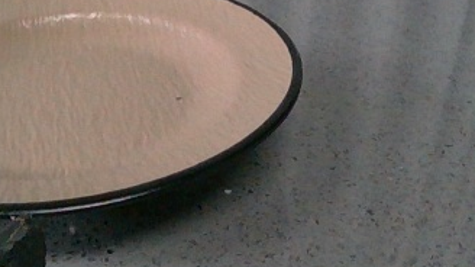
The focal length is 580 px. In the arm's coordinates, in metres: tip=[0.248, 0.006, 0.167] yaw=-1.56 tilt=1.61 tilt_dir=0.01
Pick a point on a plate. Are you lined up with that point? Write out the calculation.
Plate: pixel (47, 99)
Spot straight below the gripper: below the picture
Error right in the picture ≈ -0.101 m
Error up in the picture ≈ 0.192 m
Picture right, in the arm's axes = (cos(yaw), sin(yaw)) = (cos(-1.56), sin(-1.56)) = (0.011, -1.000)
Picture up, in the arm's axes = (-sin(yaw), cos(yaw)) = (1.000, 0.011)
Move = error right × picture right + error up × picture up = -0.101 × (0.011, -1.000) + 0.192 × (1.000, 0.011) = (0.191, 0.103) m
Target = tip + move = (0.248, 0.006) + (0.191, 0.103) = (0.439, 0.109) m
Distance to move = √(0.191² + 0.103²) = 0.217 m
Lined up (within 0.02 m)? 0.217 ≥ 0.02, so no
